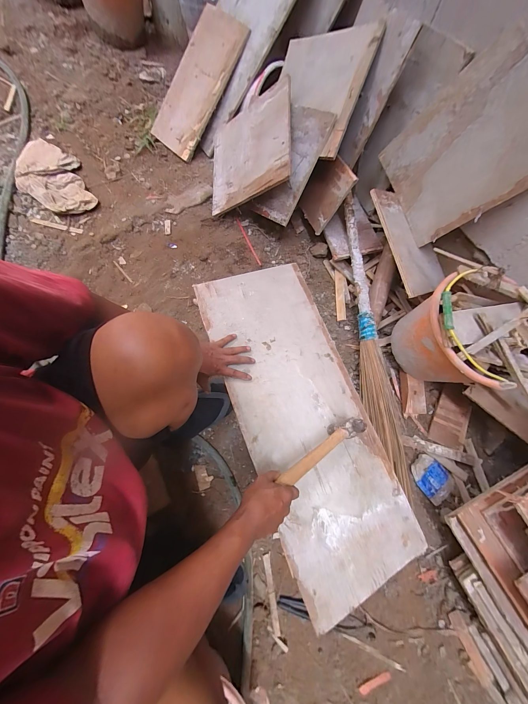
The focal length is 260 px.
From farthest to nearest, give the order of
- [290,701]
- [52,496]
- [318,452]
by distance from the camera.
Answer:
[290,701], [318,452], [52,496]

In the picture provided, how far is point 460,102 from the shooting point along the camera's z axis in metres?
0.603

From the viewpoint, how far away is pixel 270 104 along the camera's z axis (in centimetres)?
80.9

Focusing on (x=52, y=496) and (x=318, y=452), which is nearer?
(x=52, y=496)

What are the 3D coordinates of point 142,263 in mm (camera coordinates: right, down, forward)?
(-421, -305, 887)

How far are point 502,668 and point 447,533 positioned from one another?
25.6cm

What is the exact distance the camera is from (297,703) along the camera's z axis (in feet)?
1.980

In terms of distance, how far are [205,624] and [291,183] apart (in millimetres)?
1020

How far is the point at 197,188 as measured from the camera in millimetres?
1010

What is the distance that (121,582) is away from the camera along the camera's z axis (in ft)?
1.012

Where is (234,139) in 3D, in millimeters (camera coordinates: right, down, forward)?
(-106, -763, 922)

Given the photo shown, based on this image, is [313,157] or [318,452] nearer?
[318,452]

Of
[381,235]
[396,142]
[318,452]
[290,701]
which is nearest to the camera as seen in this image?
[318,452]

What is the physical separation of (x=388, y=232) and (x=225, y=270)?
0.518 metres

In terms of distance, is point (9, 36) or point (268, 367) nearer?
point (268, 367)

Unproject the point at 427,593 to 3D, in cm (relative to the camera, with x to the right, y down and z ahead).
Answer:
(41.4, 61.0, 64.9)

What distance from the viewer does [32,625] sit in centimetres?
19.7

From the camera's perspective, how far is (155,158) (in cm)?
104.7

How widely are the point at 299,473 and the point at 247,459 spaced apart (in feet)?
0.896

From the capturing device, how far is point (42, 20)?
131.7 centimetres

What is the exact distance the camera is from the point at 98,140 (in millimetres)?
1070

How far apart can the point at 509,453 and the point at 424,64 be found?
1.048 metres

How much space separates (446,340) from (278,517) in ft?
1.586
